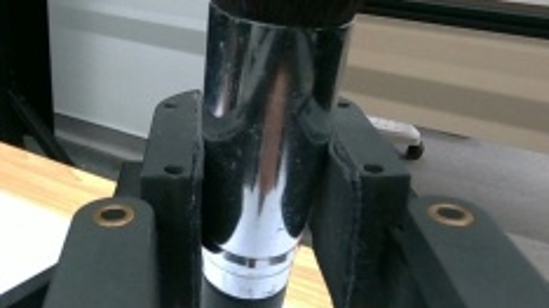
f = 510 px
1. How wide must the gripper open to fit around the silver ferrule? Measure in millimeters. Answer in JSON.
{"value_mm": 21}
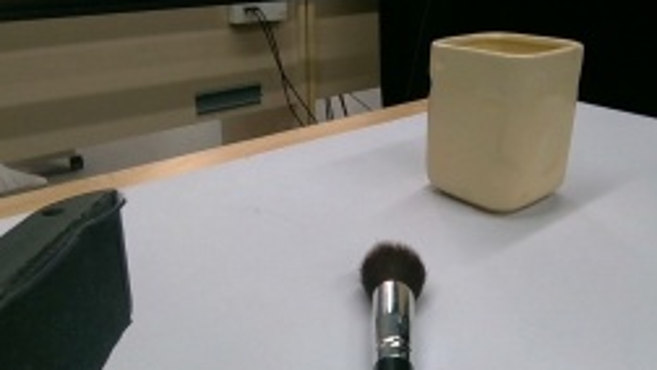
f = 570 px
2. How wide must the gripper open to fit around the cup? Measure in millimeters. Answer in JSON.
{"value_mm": 98}
